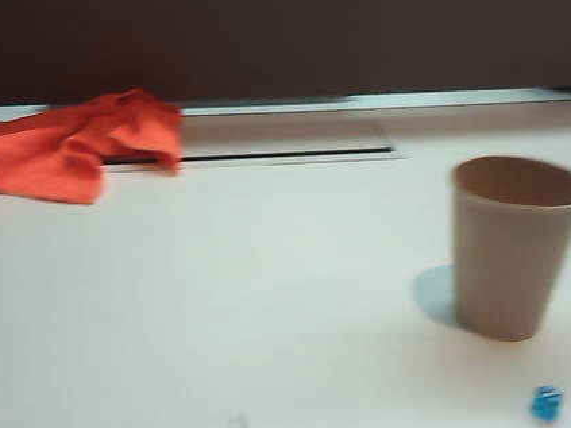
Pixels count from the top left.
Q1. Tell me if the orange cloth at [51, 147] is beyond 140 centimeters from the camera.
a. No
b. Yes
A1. a

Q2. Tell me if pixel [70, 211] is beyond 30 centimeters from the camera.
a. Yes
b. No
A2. a

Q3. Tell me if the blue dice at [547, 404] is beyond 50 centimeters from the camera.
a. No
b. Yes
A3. a

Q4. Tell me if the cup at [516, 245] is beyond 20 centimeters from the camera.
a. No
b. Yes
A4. b

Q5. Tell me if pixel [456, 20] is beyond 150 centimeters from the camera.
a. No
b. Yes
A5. a

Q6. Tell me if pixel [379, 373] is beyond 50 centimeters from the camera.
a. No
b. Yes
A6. a

